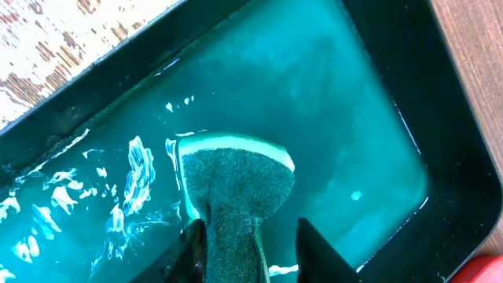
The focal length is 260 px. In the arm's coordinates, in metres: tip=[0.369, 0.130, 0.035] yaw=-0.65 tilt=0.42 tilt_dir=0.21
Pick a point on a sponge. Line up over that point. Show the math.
Sponge: pixel (236, 168)
Going straight down, the gripper lands at: (237, 211)
Offset right in the image ≈ -0.001 m
Offset up in the image ≈ 0.019 m
Image right, in the arm's axes = (cos(yaw), sin(yaw)) = (cos(-0.65), sin(-0.65)) = (0.796, -0.605)
Image up, in the arm's axes = (-sin(yaw), cos(yaw)) = (0.605, 0.796)
Move = offset right * image right + offset up * image up = -0.001 * (0.796, -0.605) + 0.019 * (0.605, 0.796) = (0.011, 0.016) m
New position = tip + move = (0.369, 0.130) + (0.011, 0.016) = (0.380, 0.146) m
Distance to move = sqrt(0.011^2 + 0.016^2) = 0.019 m
Lined up to begin with (within 0.02 m)? 0.019 < 0.02, so yes
